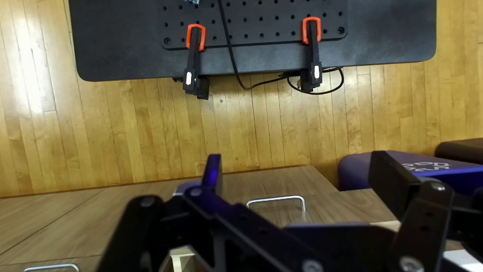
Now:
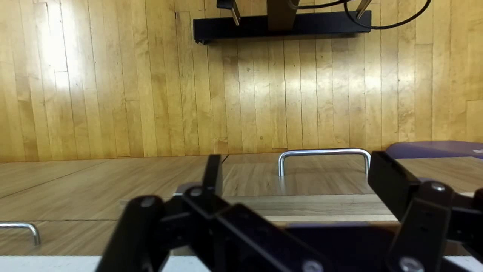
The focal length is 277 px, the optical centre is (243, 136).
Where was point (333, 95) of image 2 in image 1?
[294, 119]
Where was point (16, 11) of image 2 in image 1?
[2, 57]
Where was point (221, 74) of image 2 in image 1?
[198, 106]
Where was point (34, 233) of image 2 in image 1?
[77, 270]
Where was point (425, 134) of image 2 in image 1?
[370, 146]
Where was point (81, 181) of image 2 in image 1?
[87, 215]
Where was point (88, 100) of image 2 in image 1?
[78, 135]
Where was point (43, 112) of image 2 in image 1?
[35, 148]
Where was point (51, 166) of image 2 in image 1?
[50, 199]
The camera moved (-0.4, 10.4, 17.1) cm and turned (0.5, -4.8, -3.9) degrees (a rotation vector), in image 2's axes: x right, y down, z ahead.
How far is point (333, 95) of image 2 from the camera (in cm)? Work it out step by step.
In image 1: (294, 119)
Lens distortion: small
With the camera's turn undone = (294, 119) rotated by (-0.5, 4.8, 3.9) degrees = (319, 125)
Disparity in y = 125 - 95 = 30 px
Pixels from centre = 125 - 136 = -11 px
Depth = (focal length · move down - pixels from centre · move ahead) / disparity = (277 · 10.4 - (-11) · 17.1) / 30 = (2880.8 - (-188.1)) / 30 = 3068.9 / 30 = 102.3 cm
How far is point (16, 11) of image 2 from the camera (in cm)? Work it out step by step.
In image 1: (2, 57)
Lens distortion: small
With the camera's turn undone = (2, 57) rotated by (-0.5, 4.8, 3.9) degrees = (46, 50)
Disparity in y = 50 - 11 = 39 px
Pixels from centre = 50 - 136 = -86 px
Depth = (focal length · move down - pixels from centre · move ahead) / disparity = (277 · 10.4 - (-86) · 17.1) / 39 = (2880.8 - (-1470.6)) / 39 = 4351.4 / 39 = 111.6 cm
